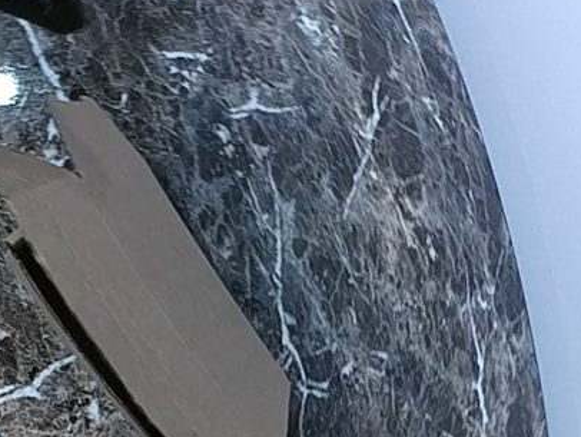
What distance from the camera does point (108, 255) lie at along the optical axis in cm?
19.2

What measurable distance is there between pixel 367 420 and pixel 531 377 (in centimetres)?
32.0

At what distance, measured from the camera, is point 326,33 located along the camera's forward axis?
1.533 feet

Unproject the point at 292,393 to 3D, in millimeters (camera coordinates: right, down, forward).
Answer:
(1, 139, 374)

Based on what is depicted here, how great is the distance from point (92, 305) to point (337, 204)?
295 mm

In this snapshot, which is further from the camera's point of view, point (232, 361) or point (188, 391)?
point (232, 361)

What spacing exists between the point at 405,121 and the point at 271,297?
0.833 ft

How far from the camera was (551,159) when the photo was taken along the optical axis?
1.846ft

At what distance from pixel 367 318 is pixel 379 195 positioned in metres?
0.12

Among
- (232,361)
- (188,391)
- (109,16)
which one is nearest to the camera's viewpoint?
(188,391)

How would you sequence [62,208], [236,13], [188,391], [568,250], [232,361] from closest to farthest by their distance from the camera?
1. [62,208]
2. [188,391]
3. [232,361]
4. [236,13]
5. [568,250]

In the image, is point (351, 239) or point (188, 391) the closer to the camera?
point (188, 391)

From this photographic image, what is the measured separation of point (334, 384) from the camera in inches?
15.68

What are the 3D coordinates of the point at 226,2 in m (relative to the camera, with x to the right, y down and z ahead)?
(-0.056, -0.192, 0.405)

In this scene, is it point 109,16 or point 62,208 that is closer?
point 62,208

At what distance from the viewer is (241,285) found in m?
0.36

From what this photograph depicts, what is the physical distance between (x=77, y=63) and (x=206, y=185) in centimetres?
13.3

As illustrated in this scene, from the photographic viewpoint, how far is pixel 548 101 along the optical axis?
1.797 feet

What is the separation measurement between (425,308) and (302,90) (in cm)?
24.6

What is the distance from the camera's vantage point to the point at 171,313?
0.22 meters

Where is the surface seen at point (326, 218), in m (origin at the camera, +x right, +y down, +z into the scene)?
(0.032, 0.000, 0.424)

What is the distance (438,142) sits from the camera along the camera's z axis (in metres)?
0.54

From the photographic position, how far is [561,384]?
607mm
